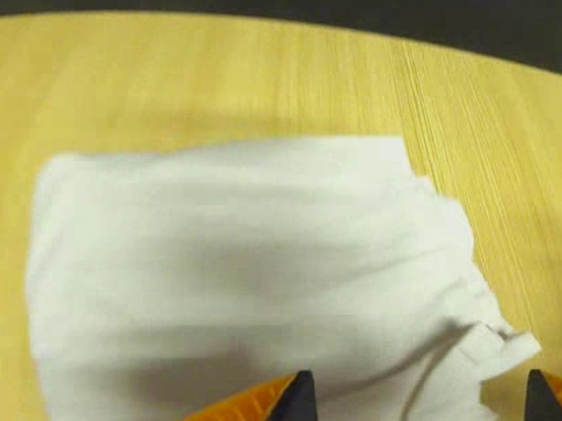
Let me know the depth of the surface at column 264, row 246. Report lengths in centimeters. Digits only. 28.1
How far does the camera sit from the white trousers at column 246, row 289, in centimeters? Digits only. 26.7
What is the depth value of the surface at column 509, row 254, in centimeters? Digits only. 30.3
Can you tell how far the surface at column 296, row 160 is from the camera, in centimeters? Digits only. 30.8
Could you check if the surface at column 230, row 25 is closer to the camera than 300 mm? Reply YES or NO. NO
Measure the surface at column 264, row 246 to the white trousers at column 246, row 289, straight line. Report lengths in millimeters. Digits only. 33
